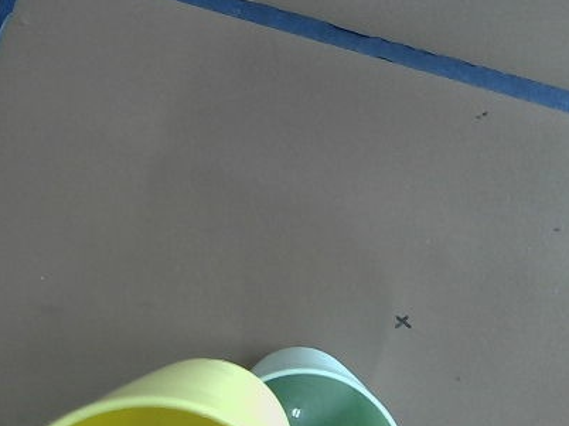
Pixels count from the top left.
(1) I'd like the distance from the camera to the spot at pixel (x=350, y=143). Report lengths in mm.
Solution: Around 319 mm.
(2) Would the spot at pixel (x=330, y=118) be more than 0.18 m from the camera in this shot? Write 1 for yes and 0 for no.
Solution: 1
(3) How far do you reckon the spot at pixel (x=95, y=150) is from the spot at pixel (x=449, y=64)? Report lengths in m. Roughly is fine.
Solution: Around 0.18 m.
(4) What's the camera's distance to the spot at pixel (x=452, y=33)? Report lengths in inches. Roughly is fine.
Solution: Around 12 in.
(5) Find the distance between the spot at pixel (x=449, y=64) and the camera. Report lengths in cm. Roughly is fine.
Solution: Around 32 cm.
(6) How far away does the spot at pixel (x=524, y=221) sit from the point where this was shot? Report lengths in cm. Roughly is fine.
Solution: Around 32 cm.
